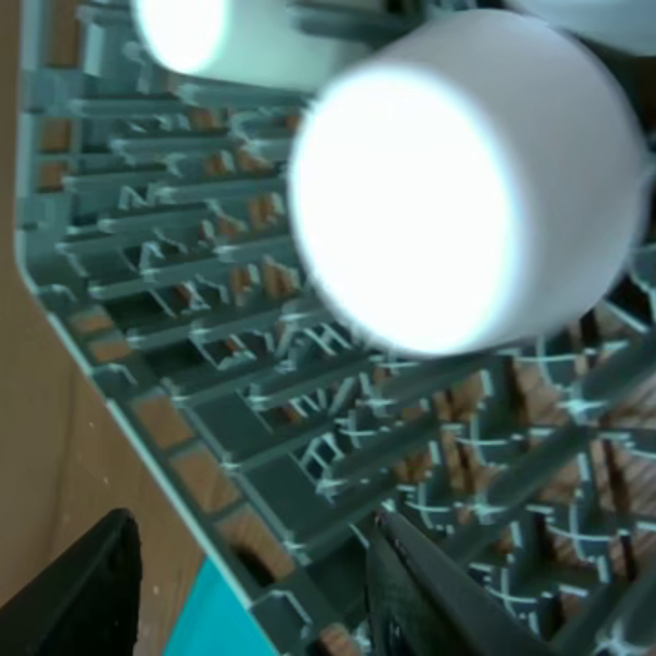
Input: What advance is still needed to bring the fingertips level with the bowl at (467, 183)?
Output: The gripper's remaining advance to be level with the bowl at (467, 183) is 9.3cm.
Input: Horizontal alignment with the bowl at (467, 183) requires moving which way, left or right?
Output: Relative to my fingers, the bowl at (467, 183) is on my right.
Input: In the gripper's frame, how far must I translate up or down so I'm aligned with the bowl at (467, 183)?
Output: The up/down move of the end effector in its own frame that lines it up with the bowl at (467, 183) is 3.9cm up.
